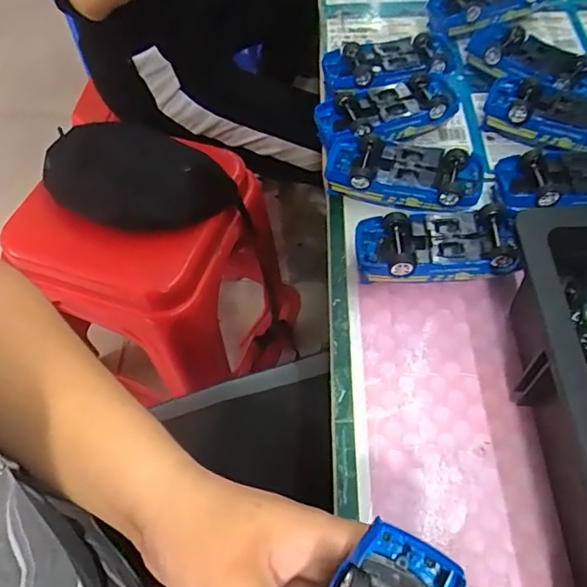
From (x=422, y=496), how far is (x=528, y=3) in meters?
0.625

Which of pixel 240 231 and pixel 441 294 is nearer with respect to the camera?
pixel 441 294

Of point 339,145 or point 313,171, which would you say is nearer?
point 339,145

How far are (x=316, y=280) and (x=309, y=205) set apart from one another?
7.50 inches

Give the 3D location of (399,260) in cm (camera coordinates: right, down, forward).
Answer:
(8.1, -2.5, 40.0)

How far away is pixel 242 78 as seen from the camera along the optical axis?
1.138 meters

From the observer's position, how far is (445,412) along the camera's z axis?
376 millimetres

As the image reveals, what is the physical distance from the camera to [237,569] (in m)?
0.230

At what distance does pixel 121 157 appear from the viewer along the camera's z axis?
29.23 inches

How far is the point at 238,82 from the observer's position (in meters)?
1.168

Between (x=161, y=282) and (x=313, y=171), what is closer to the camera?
(x=161, y=282)

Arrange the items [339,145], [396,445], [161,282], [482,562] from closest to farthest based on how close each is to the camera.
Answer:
[482,562], [396,445], [339,145], [161,282]

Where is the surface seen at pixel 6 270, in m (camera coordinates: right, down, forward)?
(-0.195, -0.016, 0.358)

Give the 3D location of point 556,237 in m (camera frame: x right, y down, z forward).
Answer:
(0.179, -0.038, 0.358)

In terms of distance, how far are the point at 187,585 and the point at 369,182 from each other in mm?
332

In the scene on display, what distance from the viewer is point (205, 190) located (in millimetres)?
727

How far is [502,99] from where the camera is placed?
0.545 meters

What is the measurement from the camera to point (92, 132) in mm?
744

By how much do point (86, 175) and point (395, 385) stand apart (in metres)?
0.571

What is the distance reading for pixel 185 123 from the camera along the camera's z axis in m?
0.919

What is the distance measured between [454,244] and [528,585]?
0.235 m

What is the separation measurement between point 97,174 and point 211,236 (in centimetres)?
18.6

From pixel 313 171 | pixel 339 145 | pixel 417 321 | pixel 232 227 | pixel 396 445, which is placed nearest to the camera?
pixel 396 445
